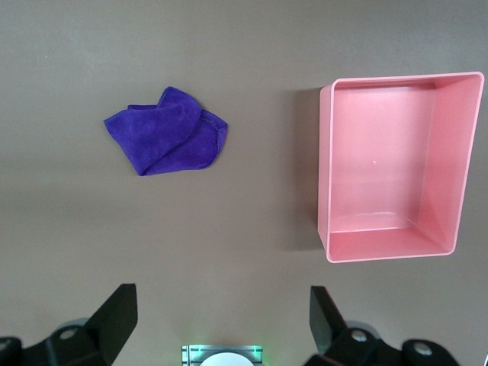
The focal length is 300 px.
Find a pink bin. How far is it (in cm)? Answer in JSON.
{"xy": [397, 135], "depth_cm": 57.6}
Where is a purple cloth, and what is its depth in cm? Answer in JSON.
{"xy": [168, 136], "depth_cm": 53.2}
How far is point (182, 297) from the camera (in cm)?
66.9
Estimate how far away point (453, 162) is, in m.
0.528
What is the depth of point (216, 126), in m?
0.555
